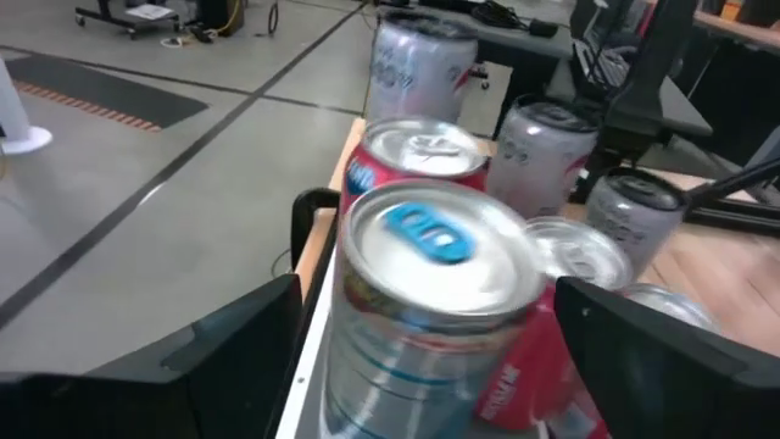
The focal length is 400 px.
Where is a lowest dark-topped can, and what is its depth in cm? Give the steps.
Location: (635, 206)
Edge pixels: (595, 185), (666, 238)
Size in pixels = √((666 − 595)² + (238 − 185)²) = 89 px
True size ≈ 5.6 cm
Depth = focal length × true size ÷ size in pixels = 400 × 5.6 ÷ 89 = 25.2 cm
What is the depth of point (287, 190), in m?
1.982
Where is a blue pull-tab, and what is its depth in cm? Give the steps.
Location: (440, 239)
Edge pixels: (395, 207), (466, 259)
Size in pixels = √((466 − 395)² + (259 − 207)²) = 88 px
True size ≈ 2.3 cm
Depth = focal length × true size ÷ size in pixels = 400 × 2.3 ÷ 88 = 10.5 cm
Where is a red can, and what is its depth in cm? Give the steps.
Location: (412, 146)
Edge pixels: (347, 169), (479, 147)
Size in pixels = √((479 − 347)² + (169 − 147)²) = 134 px
True size ≈ 5.9 cm
Depth = focal length × true size ÷ size in pixels = 400 × 5.9 ÷ 134 = 17.6 cm
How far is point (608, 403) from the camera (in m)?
0.085
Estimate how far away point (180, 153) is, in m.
2.111
